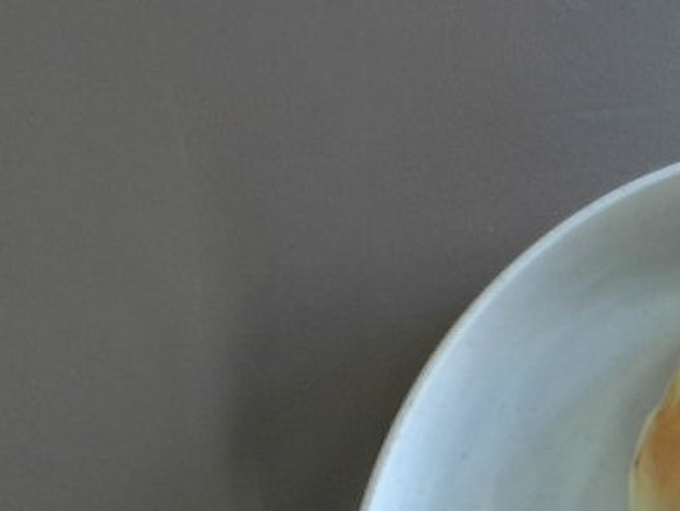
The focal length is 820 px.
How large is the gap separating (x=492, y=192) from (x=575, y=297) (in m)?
0.030

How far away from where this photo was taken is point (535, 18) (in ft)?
0.626

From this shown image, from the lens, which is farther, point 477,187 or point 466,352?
point 477,187

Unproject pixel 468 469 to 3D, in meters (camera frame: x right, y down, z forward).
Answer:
(0.028, 0.047, 0.179)

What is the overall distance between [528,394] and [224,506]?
70 millimetres

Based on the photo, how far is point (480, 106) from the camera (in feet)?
0.615

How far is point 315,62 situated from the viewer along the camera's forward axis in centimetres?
18.1

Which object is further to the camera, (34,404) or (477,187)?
(477,187)

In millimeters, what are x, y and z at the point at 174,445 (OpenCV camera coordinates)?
(-35, 40, 172)

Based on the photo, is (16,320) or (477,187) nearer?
(16,320)

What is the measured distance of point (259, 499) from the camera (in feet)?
0.573

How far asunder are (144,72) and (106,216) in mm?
32

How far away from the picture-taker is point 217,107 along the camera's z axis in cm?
17.6

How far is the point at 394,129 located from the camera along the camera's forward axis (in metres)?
0.184

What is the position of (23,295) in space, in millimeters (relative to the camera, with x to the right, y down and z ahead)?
(-66, 8, 167)

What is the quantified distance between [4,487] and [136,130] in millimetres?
79

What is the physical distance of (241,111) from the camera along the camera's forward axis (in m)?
0.177

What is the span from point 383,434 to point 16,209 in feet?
0.302

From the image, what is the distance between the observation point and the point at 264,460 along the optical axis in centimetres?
17.5

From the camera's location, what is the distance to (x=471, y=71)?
18.8 centimetres

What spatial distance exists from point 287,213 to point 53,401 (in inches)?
2.47
